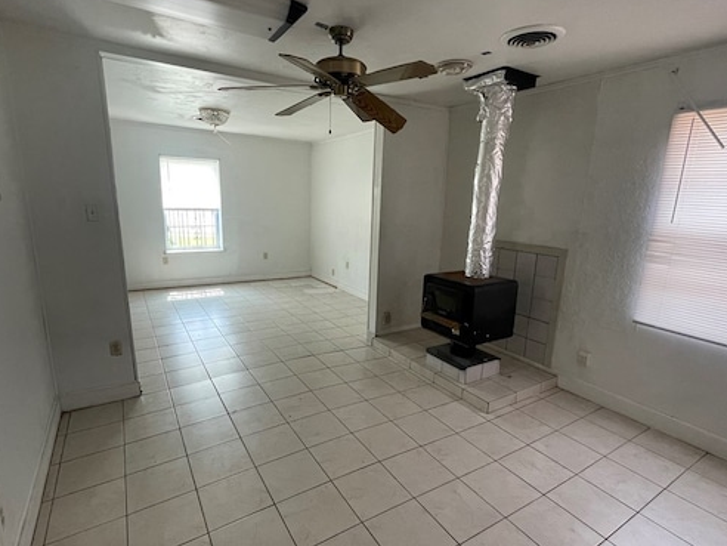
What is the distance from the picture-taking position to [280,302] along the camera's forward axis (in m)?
5.23

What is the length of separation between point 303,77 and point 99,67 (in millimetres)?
1340

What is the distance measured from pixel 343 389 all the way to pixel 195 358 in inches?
57.0

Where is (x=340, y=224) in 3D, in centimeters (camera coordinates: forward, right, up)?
(591, -36, 74)

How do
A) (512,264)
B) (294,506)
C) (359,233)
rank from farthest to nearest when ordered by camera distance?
(359,233) > (512,264) > (294,506)

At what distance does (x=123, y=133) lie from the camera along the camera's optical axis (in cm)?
512

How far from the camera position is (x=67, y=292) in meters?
2.40

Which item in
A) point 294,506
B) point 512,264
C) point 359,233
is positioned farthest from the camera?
point 359,233

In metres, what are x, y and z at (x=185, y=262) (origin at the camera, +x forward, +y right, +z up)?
(5.86, -2.79, 0.14)

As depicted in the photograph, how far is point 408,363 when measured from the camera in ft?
10.8

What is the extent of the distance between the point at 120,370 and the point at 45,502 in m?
1.00

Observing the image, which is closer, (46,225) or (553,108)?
(46,225)

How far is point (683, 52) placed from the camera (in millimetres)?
2283

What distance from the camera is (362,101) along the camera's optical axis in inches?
81.8

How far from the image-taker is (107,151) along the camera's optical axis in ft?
7.89

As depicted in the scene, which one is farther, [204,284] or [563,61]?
[204,284]

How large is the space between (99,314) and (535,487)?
2.86m

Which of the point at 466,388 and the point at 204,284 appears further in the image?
the point at 204,284

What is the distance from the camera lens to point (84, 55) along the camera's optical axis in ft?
7.50

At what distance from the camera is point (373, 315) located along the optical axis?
389cm

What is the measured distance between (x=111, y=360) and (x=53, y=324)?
412mm

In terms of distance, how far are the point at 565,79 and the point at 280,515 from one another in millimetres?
3369

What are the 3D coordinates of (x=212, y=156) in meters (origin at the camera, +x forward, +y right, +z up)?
(5.73, -2.29, 1.75)
